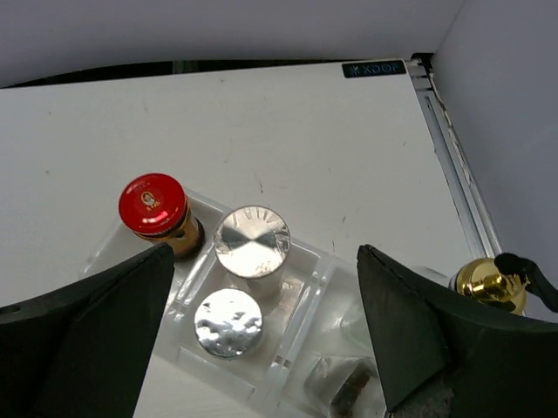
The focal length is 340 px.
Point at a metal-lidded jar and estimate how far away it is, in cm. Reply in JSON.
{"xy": [253, 235], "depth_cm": 30.7}
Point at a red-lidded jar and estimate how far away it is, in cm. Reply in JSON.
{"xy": [153, 208], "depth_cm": 33.5}
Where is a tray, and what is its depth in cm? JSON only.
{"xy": [302, 333], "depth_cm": 35.3}
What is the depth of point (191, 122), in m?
0.541
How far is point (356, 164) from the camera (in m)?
0.519
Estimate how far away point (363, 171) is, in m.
0.515
